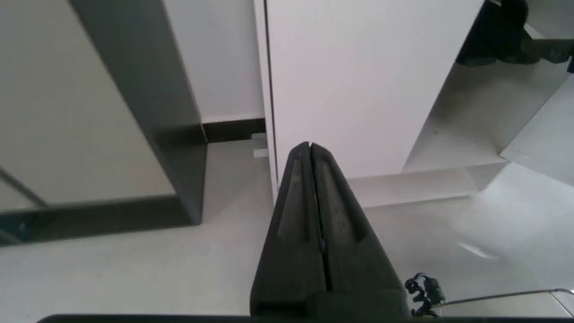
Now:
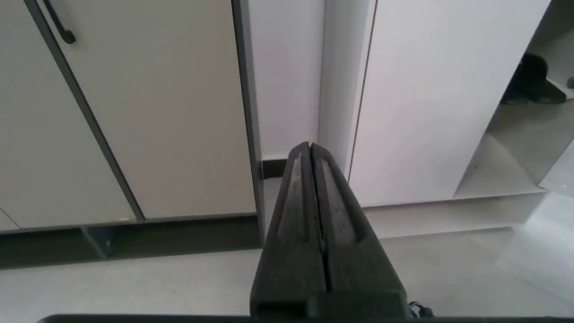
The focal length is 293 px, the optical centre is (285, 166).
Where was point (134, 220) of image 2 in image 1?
[34, 207]
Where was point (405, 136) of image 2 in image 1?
[337, 110]
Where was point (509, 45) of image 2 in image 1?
out of view
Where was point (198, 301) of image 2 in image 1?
[124, 285]
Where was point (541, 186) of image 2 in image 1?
[502, 155]
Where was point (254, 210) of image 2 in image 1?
[173, 192]
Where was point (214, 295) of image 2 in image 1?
[142, 278]
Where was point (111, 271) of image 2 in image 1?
[31, 255]
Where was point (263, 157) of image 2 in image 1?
[202, 120]
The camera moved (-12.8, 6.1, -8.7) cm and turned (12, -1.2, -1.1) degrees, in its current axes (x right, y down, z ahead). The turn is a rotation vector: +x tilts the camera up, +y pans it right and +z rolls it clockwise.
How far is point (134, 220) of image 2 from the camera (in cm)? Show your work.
In image 1: (34, 207)
Lens distortion: small
With the camera's turn undone = (34, 207) rotated by (-12, 1.2, 1.1) degrees = (31, 266)
Shift in x = 31 − 134 = -103 px
Pixels from centre = 31 − 285 = -254 px
Depth = (focal length × move right − pixels from centre × move ahead) / shift = (293 × (-12.8) − (-254) × (-8.7)) / (-103) = (-3750.4 − 2209.8) / (-103) = -5960.2 / (-103) = 57.9 cm
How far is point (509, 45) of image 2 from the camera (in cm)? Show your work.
In image 1: out of view, so can't triangulate
Estimated depth ≈ 41.8 cm
